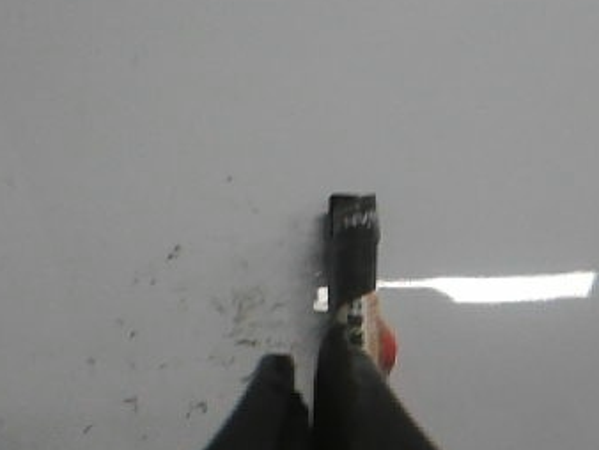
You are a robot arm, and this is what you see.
1. If I drew a straight line from the spot at pixel column 59, row 309 to the spot at pixel column 385, row 314, how long would it be? (in millimeters) Just the number.
140
2. depth check: the spot at pixel column 59, row 309 vs the spot at pixel column 367, row 362, which is farther
spot at pixel column 59, row 309
3. What's the distance to the spot at pixel column 385, row 314 from the camera position? (in millimeters) Just the number.
380
4. Say the depth of the spot at pixel column 552, row 91. (in millimeters) Just the number.
397
